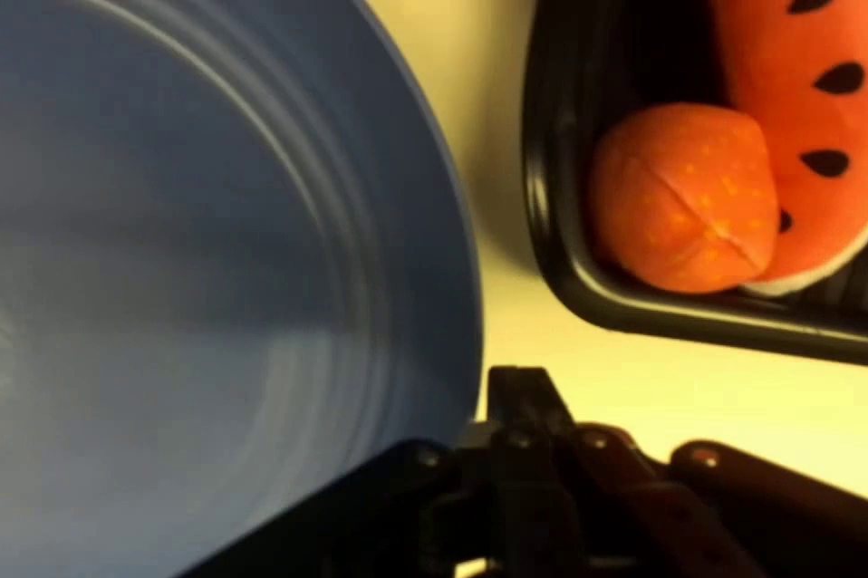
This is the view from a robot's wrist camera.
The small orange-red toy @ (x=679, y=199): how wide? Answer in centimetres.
Roughly 4.8 cm.
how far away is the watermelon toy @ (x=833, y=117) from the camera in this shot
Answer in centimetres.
Roughly 17.1 cm.
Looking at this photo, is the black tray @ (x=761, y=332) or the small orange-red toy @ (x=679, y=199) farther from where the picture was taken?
The black tray.
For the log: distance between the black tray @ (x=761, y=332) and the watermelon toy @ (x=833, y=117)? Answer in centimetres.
Roughly 6.5 cm.
